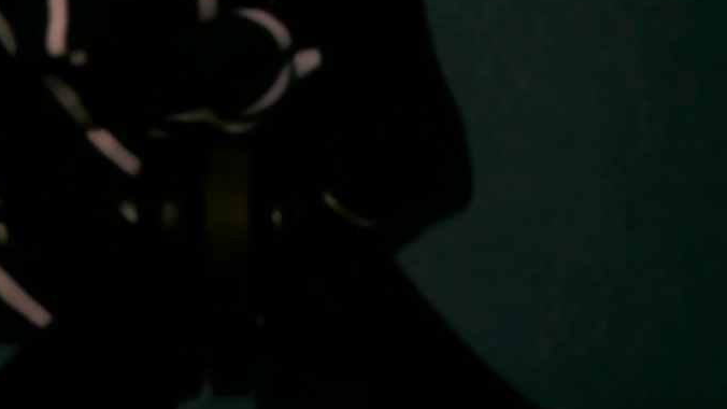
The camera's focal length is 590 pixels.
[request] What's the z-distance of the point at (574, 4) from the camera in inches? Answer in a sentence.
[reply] Along the camera's viewing axis, the point at (574, 4) is 4.9in out.
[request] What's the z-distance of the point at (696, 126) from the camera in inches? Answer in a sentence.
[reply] Along the camera's viewing axis, the point at (696, 126) is 4.6in out.
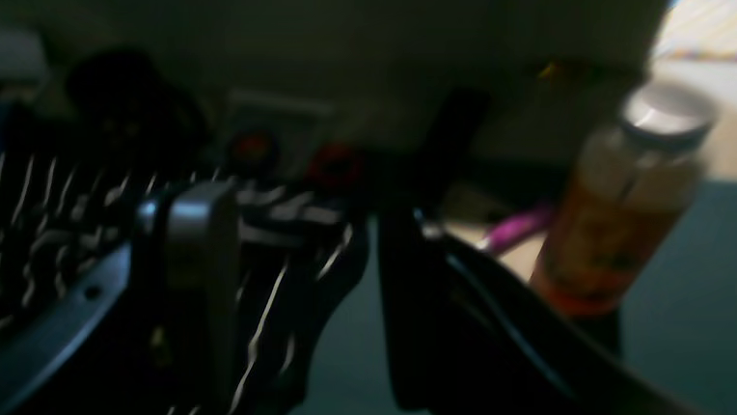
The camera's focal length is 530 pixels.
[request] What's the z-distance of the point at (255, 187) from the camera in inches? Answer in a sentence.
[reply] Along the camera's viewing axis, the point at (255, 187) is 18.2in out.
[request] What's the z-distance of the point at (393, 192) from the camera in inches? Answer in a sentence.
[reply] Along the camera's viewing axis, the point at (393, 192) is 18.1in out.
